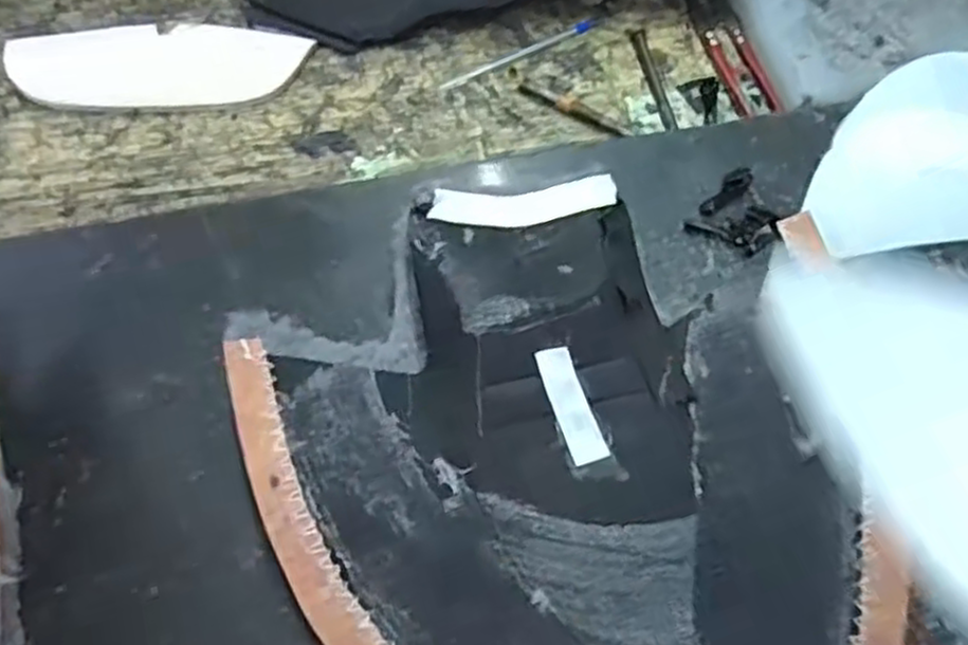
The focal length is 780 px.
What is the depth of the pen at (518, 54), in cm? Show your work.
Edge pixels: (441, 90), (598, 20)
Physical span across the view ≈ 9.6 cm
Apparent span = √((598 − 441)² + (90 − 20)²) = 172 px
Depth = focal length × physical span / apparent span = 780 × 9.6 / 172 = 43.5 cm
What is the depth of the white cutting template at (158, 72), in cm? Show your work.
Edge pixels: (4, 69), (304, 63)
Physical span across the view ≈ 16.5 cm
Apparent span = √((304 − 4)² + (69 − 63)²) = 300 px
Depth = focal length × physical span / apparent span = 780 × 16.5 / 300 = 42.9 cm
